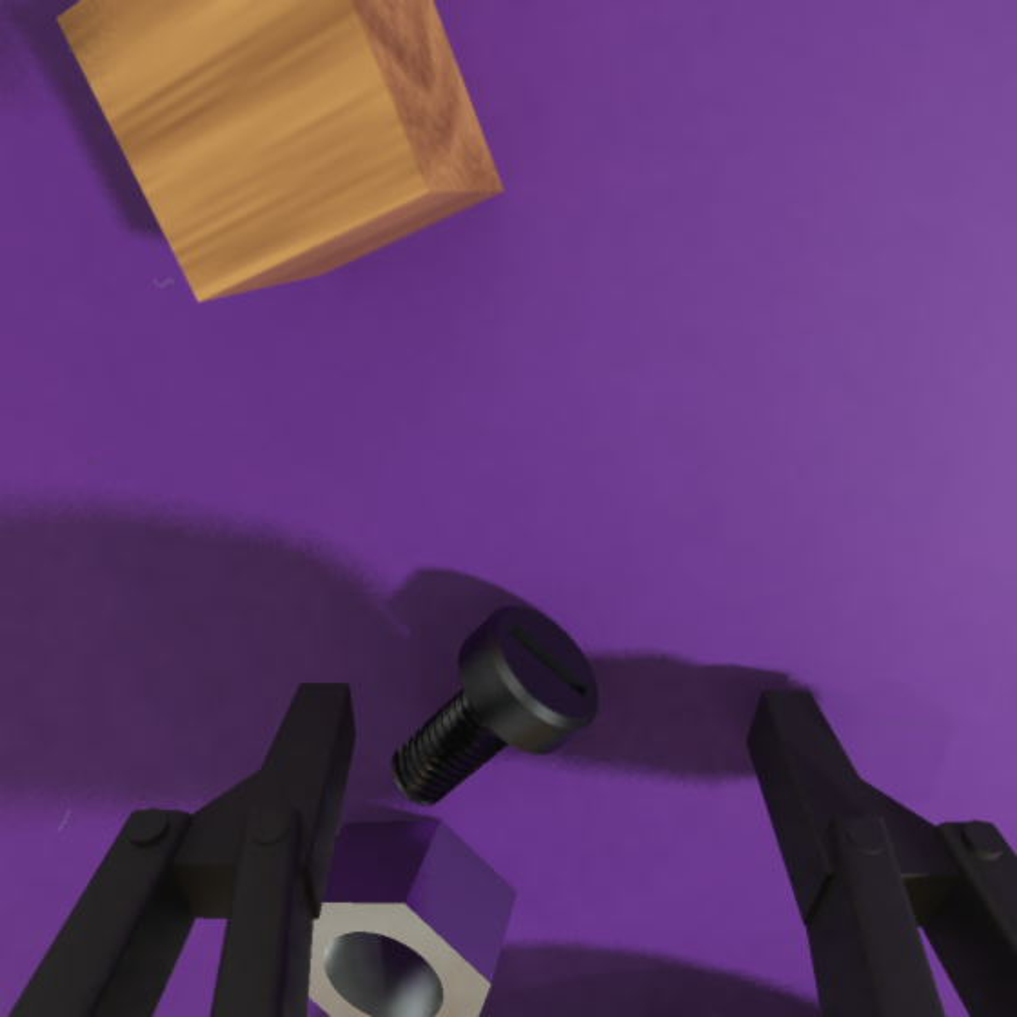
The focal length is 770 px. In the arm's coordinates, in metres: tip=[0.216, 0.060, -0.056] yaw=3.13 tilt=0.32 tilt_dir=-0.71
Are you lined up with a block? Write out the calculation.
Block: pixel (284, 128)
Going straight down, the gripper lands at: (564, 679)
Gap right in the picture ≈ -0.029 m
Gap up in the picture ≈ 0.083 m
Picture right, in the arm's axes = (cos(yaw), sin(yaw)) = (cos(3.13), sin(3.13)) = (-1.000, 0.012)
Picture up, in the arm's axes = (-sin(yaw), cos(yaw)) = (-0.012, -1.000)
Move = gap right * picture right + gap up * picture up = -0.029 * (-1.000, 0.012) + 0.083 * (-0.012, -1.000) = (0.028, -0.083) m
Goal = tip + move = (0.216, 0.060) + (0.028, -0.083) = (0.244, -0.023) m
Distance to move = sqrt(0.028^2 + (-0.083)^2) = 0.088 m
Lined up (within 0.02 m)? 0.088 >= 0.02, so no
